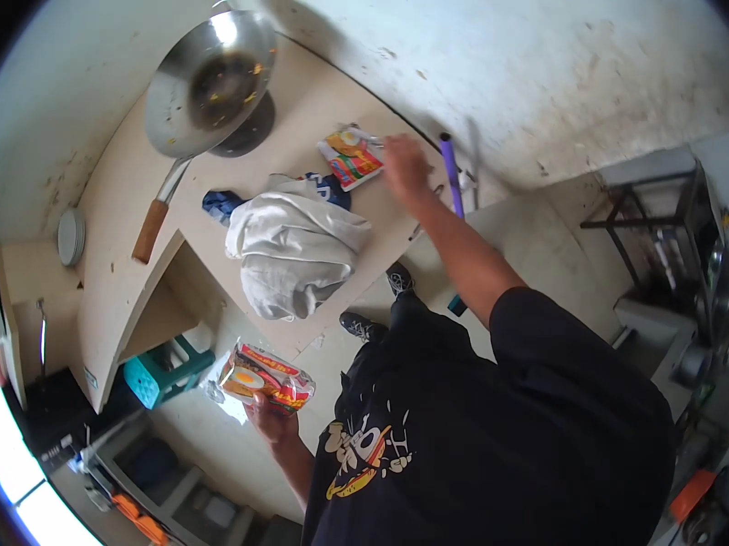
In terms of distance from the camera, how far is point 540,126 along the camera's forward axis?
10.61 inches

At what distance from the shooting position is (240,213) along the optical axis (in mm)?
507

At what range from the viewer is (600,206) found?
124.1 centimetres

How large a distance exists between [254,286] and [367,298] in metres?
0.908

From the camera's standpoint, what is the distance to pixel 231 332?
4.717 ft

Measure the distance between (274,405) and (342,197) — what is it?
0.422 metres

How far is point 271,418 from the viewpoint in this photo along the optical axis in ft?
1.098

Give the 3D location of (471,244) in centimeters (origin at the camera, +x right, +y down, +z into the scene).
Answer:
(15.0, -4.0, 37.2)

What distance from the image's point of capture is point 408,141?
468mm

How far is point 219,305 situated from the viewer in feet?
4.709

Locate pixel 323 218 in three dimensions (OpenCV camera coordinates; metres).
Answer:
(-0.072, -0.095, 0.480)

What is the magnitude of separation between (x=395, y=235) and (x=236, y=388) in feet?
1.469

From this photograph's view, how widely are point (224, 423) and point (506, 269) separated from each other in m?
2.014

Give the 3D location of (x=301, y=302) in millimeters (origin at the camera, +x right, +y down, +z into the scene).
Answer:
(-120, 55, 521)

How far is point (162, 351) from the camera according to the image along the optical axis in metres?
1.482

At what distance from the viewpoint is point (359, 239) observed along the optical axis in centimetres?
52.9
